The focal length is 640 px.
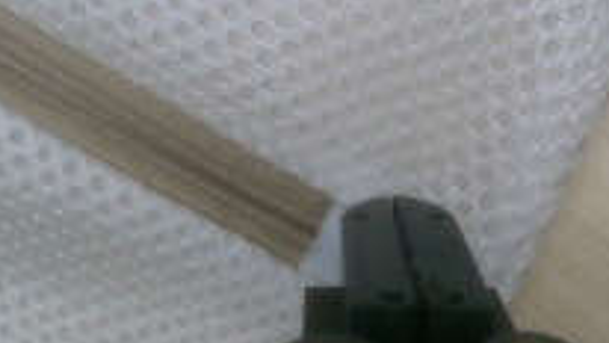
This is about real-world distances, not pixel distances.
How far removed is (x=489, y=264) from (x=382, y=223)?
0.024 meters

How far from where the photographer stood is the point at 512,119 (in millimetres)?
103

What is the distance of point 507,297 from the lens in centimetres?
10.7

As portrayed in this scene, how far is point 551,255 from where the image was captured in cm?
10.7

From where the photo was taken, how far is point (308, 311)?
79mm

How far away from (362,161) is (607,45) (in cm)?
4.4

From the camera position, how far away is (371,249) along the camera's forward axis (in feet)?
0.256

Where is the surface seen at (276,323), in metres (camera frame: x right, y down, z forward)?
(-0.004, 0.023, 0.097)

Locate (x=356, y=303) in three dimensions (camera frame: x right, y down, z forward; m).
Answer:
(0.006, 0.014, 0.068)

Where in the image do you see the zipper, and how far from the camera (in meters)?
(48, 90), 0.104 meters

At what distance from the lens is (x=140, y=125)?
0.102 m

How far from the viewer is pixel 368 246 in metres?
0.079

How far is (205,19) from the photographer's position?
0.099 meters

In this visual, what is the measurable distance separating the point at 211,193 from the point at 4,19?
0.140 feet

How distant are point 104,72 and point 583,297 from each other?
8.7 centimetres
